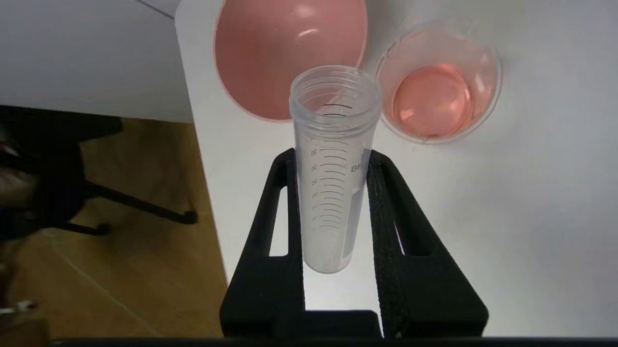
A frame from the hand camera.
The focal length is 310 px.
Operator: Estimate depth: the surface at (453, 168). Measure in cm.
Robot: 30.2
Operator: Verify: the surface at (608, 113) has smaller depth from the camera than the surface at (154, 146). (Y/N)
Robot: Y
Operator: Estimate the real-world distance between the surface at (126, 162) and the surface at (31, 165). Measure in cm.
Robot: 80.8
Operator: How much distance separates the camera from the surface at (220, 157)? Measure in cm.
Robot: 40.8
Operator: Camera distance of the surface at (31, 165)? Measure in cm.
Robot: 81.1
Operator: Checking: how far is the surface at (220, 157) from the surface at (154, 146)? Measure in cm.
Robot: 127.4
